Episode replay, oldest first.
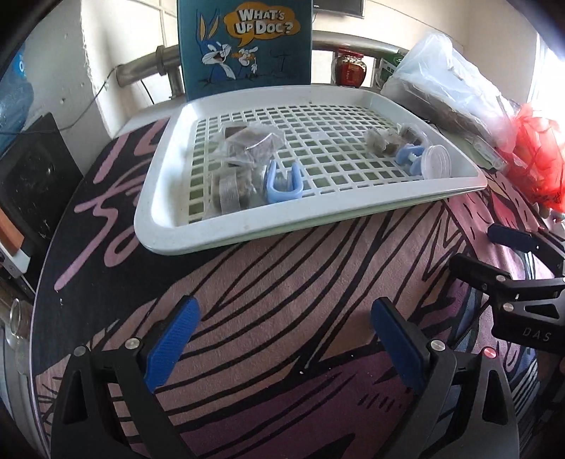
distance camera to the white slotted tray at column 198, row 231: 101 mm
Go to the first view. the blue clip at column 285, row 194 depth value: 124 mm
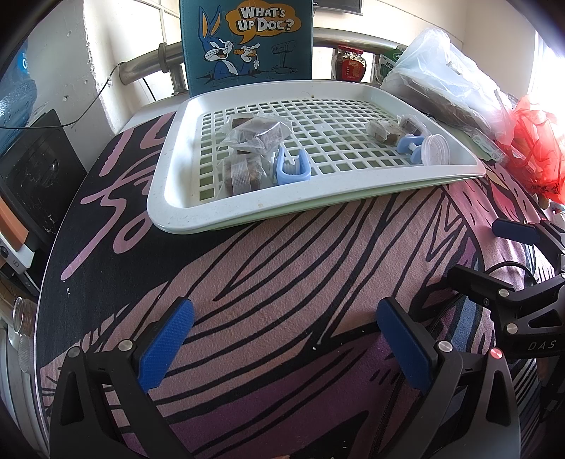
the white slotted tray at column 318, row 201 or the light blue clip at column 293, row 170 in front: The white slotted tray
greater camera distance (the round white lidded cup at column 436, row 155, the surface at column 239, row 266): The round white lidded cup at column 436, row 155
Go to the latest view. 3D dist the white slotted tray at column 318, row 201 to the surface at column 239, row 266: 60 mm
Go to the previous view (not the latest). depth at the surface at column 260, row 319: 111 mm
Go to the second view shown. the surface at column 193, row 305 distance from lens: 113 mm
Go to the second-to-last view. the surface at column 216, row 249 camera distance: 138 mm
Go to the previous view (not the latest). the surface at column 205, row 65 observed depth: 296 mm
